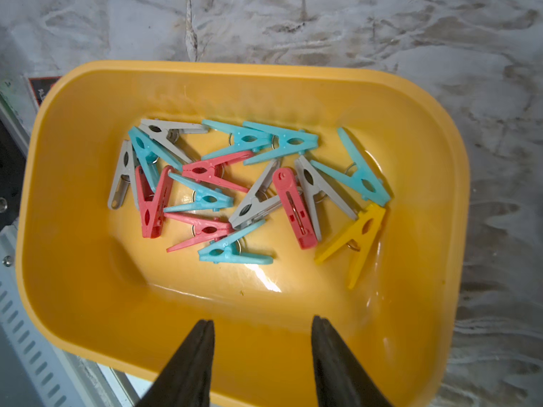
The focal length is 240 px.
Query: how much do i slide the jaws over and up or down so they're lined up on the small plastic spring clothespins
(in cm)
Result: left by 4.4 cm / up by 1.9 cm
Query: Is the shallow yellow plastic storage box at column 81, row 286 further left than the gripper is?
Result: yes
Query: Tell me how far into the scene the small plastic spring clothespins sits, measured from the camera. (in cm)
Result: 18.4 cm
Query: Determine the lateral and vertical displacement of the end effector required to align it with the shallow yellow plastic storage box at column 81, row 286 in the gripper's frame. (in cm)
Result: left by 13.3 cm / down by 4.5 cm
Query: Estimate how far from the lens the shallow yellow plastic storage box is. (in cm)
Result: 17.4 cm
